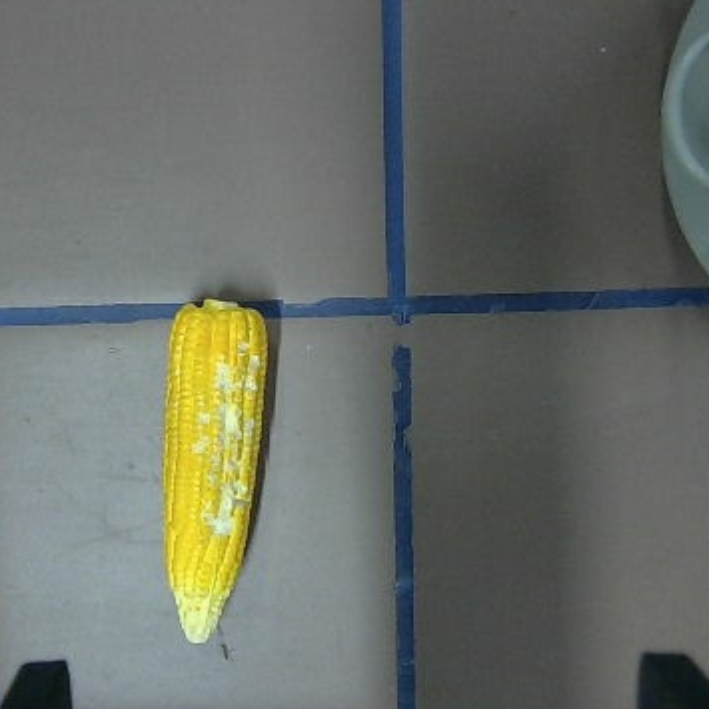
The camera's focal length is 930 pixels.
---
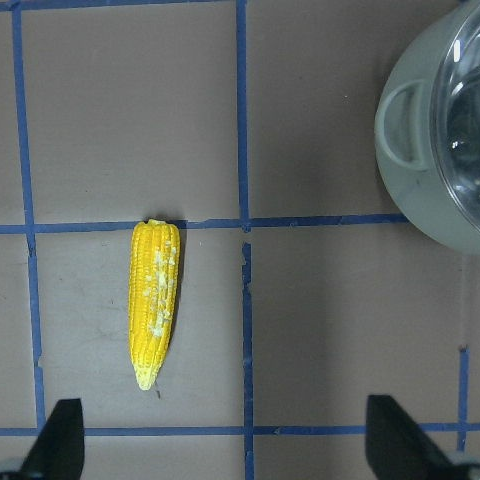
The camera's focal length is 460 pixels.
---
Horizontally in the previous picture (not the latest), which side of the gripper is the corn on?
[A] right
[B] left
[B] left
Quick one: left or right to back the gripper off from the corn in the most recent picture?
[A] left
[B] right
[B] right
